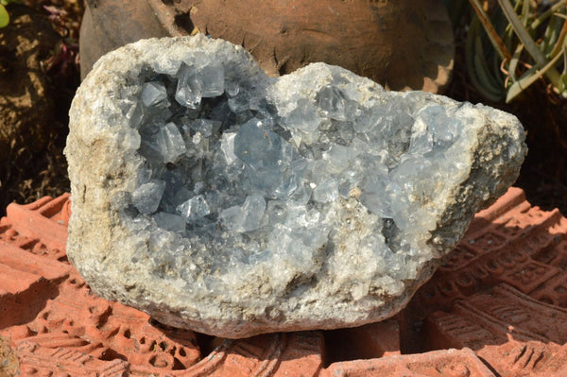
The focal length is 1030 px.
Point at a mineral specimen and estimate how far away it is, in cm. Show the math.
Position in the image: (269, 187)
Endpoints: (73, 183), (504, 191)
Apparent span = sqrt((504 - 73)^2 + (191 - 183)^2) = 431 px
True span ≈ 24.5 cm
Distance from the camera = focal length * true span / apparent span = 1030 * 24.5 / 431 = 58.5 cm
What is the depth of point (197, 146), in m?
0.601
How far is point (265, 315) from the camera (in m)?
0.575
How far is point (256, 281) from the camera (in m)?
0.566
